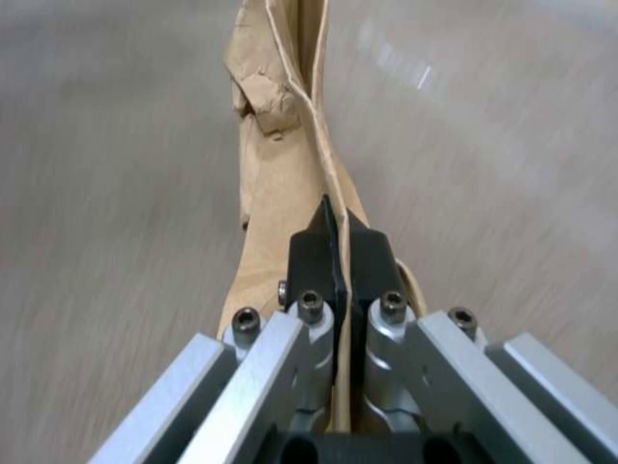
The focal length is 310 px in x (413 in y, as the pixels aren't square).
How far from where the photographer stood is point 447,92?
1.020 feet

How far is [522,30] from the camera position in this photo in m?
0.419

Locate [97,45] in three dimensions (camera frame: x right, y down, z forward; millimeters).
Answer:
(-243, -161, 361)

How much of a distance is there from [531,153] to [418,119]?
0.120m

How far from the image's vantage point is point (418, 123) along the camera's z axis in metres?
0.348

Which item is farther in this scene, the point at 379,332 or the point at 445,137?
the point at 445,137

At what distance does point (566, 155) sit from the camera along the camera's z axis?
25.7cm

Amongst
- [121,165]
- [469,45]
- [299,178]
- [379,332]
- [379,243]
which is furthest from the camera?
[469,45]

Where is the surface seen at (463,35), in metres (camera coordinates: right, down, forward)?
(0.192, -0.182, 0.390)

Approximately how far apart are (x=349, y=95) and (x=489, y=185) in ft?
0.541

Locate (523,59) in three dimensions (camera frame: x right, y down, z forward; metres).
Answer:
(0.247, -0.149, 0.361)

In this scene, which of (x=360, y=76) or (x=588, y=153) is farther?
(x=360, y=76)

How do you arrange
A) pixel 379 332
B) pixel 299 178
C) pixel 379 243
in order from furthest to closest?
pixel 299 178, pixel 379 243, pixel 379 332

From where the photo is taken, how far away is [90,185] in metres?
0.312

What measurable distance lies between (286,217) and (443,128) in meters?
0.251

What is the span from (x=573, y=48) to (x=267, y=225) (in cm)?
45.2

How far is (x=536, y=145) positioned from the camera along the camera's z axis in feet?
0.862

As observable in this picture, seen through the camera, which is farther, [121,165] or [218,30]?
[218,30]

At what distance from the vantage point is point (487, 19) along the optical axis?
0.434 m

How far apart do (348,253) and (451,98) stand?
0.846 ft

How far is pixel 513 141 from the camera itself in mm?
270

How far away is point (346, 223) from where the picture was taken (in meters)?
0.120

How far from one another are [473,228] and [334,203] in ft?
0.729
